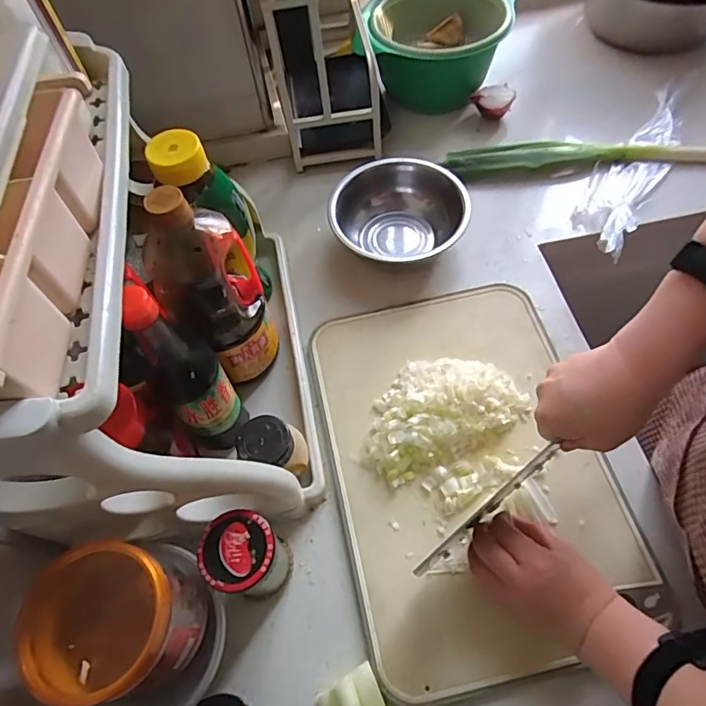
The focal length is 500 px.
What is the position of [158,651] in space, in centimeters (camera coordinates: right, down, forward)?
(-13.6, 20.8, 35.2)

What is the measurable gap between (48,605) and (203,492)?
0.127m

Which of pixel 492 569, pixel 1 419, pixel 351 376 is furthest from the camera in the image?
pixel 351 376

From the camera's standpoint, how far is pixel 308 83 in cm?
82.0

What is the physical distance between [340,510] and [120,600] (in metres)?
0.224

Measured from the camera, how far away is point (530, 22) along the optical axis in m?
0.983

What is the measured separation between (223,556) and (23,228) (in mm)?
283

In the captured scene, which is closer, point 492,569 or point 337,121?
point 492,569

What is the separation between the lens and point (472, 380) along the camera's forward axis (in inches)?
22.06

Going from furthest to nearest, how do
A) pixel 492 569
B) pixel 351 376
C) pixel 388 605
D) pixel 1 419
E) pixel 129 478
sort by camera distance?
pixel 351 376 → pixel 388 605 → pixel 492 569 → pixel 129 478 → pixel 1 419

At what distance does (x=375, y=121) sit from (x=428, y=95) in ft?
0.886

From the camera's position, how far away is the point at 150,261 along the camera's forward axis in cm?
47.2

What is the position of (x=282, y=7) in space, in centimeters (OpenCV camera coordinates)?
(-8.3, -40.8, 59.6)

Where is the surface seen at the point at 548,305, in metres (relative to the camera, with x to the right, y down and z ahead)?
(0.252, -0.062, 0.651)

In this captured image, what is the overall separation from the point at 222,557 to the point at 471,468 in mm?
269

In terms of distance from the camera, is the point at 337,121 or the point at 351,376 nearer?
the point at 351,376

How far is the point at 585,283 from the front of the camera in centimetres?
81.8

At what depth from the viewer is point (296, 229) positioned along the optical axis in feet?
2.417

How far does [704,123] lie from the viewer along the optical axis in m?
0.894

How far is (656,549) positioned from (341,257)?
0.505 m

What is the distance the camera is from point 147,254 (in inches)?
18.52

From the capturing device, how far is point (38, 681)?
32.1 cm
